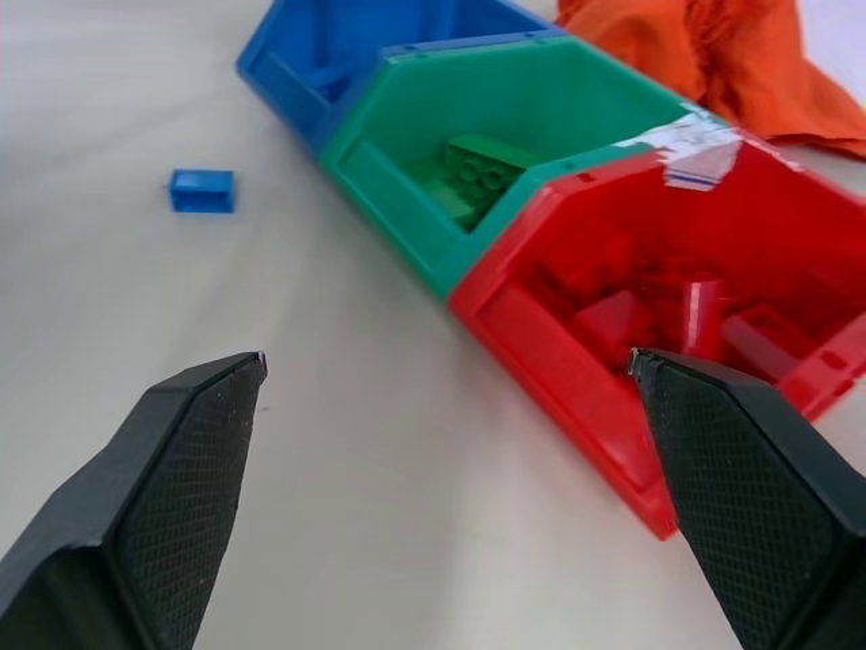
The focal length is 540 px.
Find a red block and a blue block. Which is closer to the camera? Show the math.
Red block: pixel (609, 243), depth ≈ 23.0 cm
Blue block: pixel (196, 190), depth ≈ 27.6 cm
Comparison: 23.0 < 27.6
Closer: red block
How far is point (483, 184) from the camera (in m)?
0.306
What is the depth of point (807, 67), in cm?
43.3
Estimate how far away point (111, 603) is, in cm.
5.6
